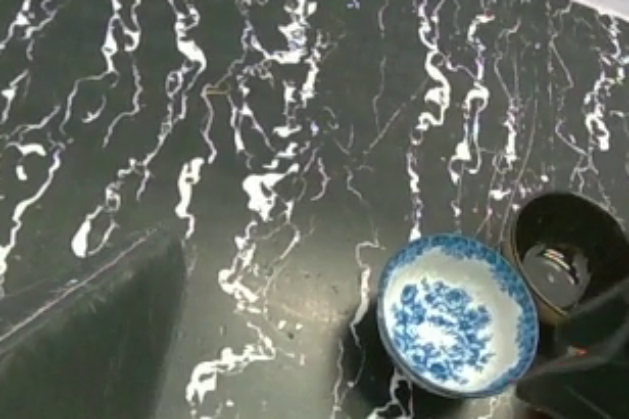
<question>The white bowl at column 458, row 321: how wide? In centimetres, please.</question>
<answer>11.2 centimeters</answer>
<question>What's the range from the camera to the white bowl at column 458, row 321? In centimetres, please.</question>
<answer>59.0 centimeters</answer>
